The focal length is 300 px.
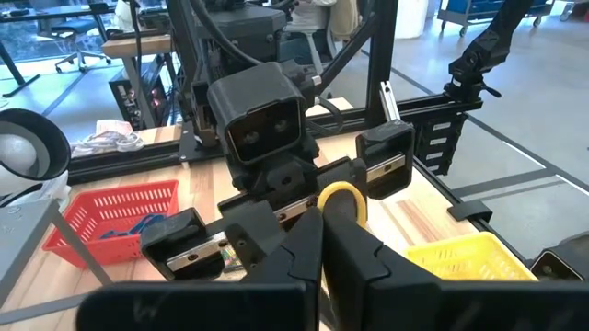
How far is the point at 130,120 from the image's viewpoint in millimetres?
2327

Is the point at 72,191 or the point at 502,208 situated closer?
the point at 72,191

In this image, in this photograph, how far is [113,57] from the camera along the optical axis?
1.64 meters

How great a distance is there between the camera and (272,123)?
0.17m

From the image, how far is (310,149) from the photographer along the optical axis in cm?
19.6

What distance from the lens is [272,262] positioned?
0.212ft

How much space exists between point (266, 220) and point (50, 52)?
466.9cm

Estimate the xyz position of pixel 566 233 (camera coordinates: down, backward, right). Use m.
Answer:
(0.318, -1.426, 1.307)

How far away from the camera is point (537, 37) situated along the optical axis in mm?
4144

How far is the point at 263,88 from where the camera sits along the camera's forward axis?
0.17 metres

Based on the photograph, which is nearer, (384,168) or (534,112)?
(384,168)

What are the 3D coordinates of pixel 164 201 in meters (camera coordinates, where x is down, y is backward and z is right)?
(0.054, -0.482, -0.214)

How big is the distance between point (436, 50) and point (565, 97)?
4.844 feet

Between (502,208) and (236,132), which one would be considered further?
(502,208)

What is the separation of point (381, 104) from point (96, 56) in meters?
4.25

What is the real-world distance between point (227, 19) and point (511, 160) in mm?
2253

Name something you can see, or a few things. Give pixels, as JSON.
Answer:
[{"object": "yellow band", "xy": [342, 186]}]

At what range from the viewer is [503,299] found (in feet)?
0.11
